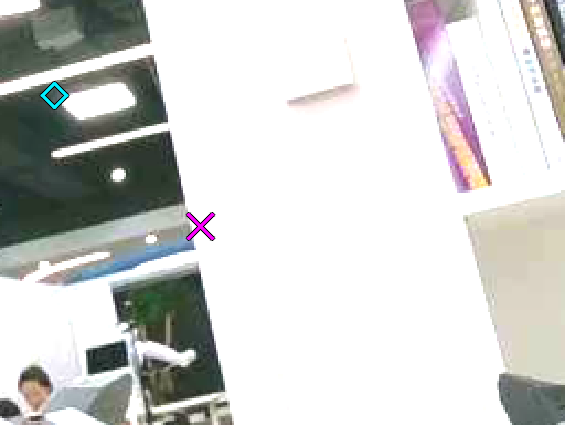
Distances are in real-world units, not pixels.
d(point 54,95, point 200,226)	5.97 m.
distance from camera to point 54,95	6.53 m.
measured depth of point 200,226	0.93 m.
